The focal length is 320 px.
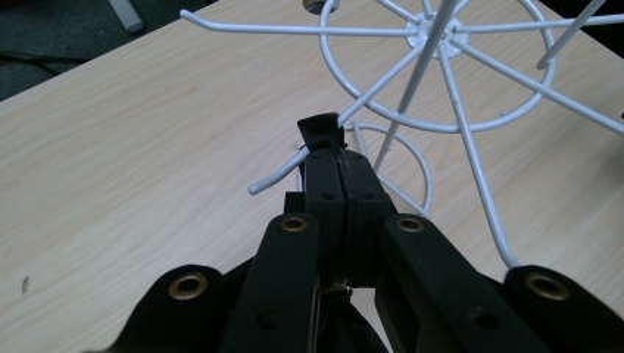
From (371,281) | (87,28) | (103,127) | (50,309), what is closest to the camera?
(371,281)

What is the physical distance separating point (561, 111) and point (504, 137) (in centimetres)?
9.6

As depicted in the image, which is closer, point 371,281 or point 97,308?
point 371,281

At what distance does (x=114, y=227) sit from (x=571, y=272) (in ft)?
1.456

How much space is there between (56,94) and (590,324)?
1.583ft

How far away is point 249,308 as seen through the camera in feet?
0.176

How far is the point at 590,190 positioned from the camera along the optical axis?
33.9 cm

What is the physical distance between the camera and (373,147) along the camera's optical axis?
34.4 centimetres

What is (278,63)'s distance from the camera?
1.277 feet

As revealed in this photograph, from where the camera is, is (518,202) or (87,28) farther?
(87,28)

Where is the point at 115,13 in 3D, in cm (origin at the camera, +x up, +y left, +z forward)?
(66.3, 80.0, 128.8)

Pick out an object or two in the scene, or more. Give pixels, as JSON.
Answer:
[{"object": "black strap", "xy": [320, 133]}]

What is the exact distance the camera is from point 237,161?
0.339 meters

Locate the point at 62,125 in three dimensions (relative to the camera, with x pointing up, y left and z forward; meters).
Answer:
(0.057, 0.279, 0.354)

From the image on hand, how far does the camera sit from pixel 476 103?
37.0cm

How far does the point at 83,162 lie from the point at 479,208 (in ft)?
1.359

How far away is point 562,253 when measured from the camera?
310 mm

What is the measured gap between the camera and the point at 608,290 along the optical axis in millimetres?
297
